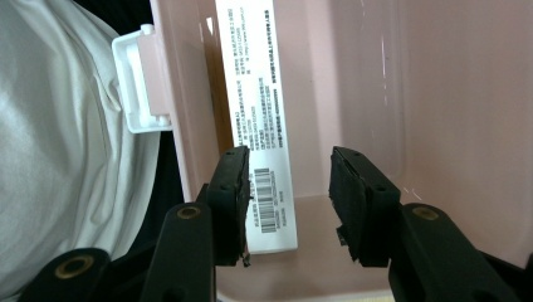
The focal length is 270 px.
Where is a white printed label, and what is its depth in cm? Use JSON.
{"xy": [258, 95], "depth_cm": 14.2}
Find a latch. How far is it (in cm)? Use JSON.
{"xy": [135, 88], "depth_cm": 13.5}
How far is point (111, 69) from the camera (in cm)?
26.1
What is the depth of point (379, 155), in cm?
24.1
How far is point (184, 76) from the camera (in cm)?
12.5
